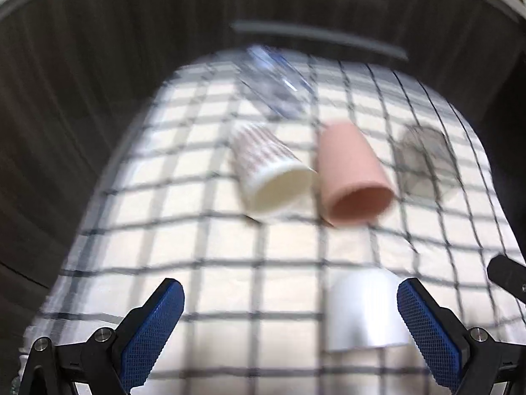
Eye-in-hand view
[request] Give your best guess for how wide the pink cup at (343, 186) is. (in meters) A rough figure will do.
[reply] 0.06 meters
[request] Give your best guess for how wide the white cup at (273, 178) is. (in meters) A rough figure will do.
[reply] 0.06 meters
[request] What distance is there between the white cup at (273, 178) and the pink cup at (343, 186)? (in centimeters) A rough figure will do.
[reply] 6 centimeters
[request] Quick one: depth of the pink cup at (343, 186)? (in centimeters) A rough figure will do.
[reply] 23 centimeters
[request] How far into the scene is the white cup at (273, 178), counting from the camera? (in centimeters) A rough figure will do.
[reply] 23 centimeters
